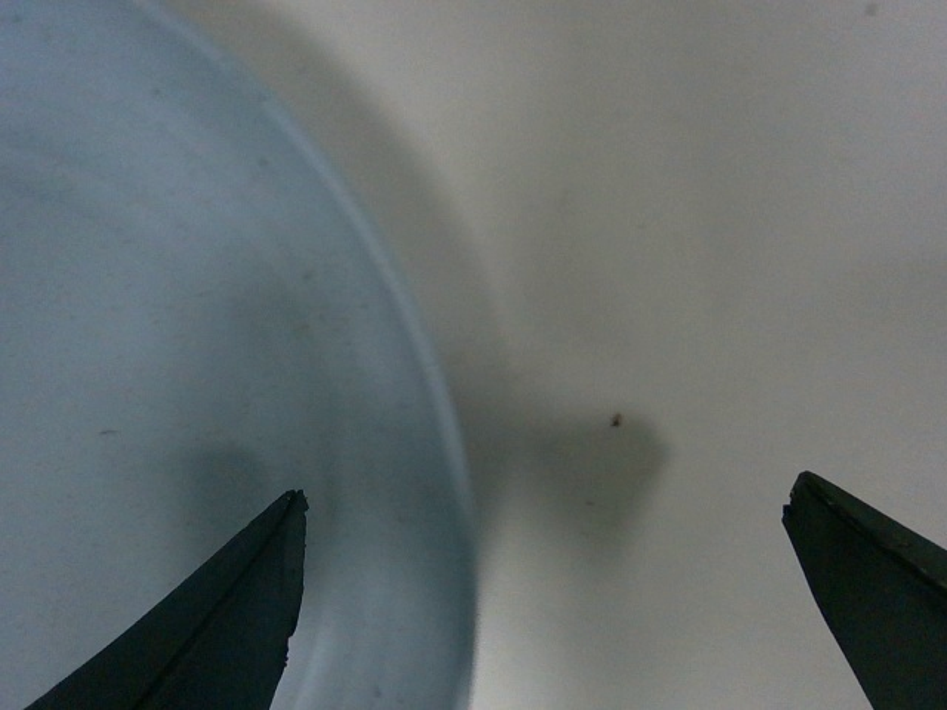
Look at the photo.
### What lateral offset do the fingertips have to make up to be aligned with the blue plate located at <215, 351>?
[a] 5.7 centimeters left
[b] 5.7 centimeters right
a

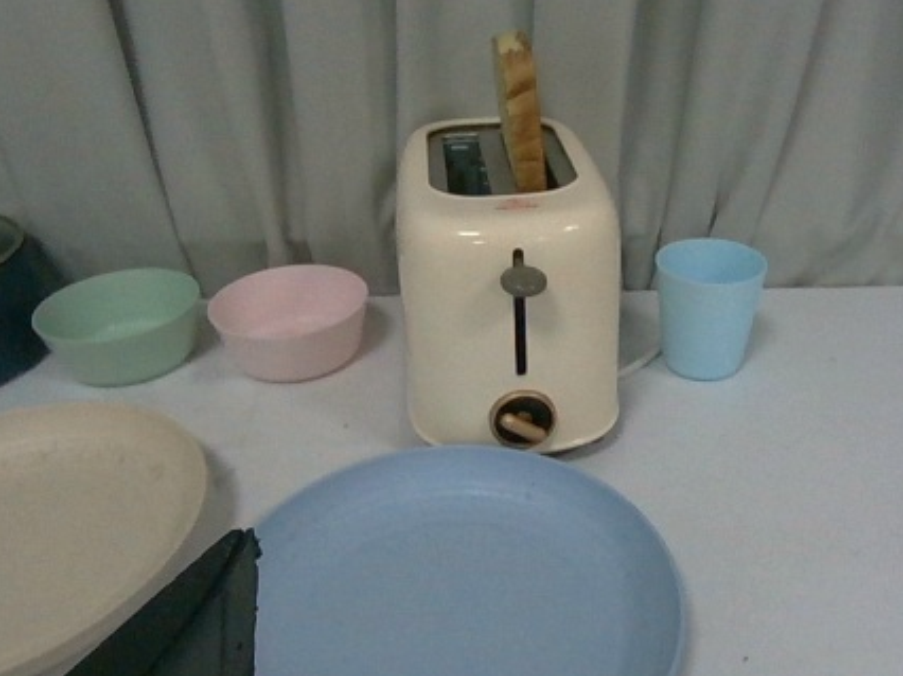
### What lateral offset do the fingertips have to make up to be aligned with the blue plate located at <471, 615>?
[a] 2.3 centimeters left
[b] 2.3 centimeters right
a

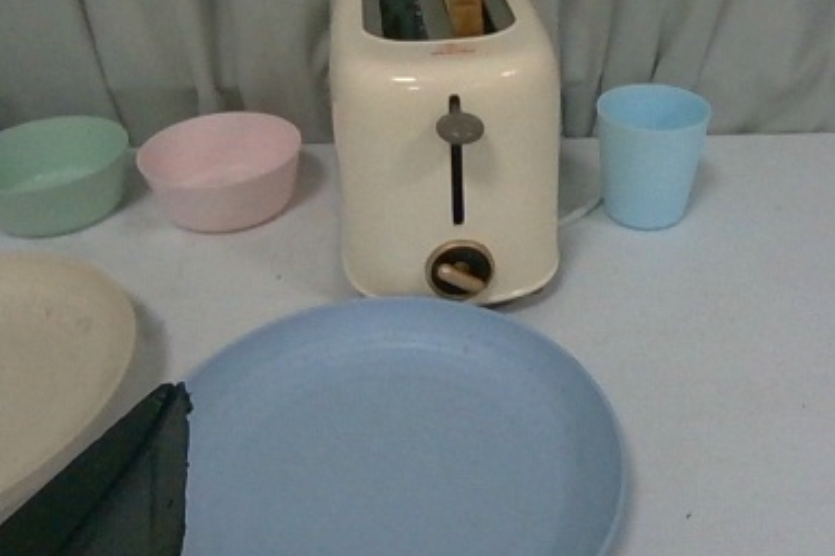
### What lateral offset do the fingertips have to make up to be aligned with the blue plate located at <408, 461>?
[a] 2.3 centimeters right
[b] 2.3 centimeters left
b

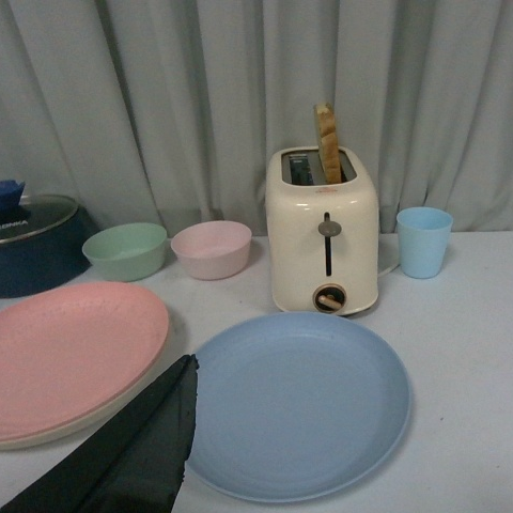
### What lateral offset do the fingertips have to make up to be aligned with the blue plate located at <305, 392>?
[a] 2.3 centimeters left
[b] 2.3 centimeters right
a

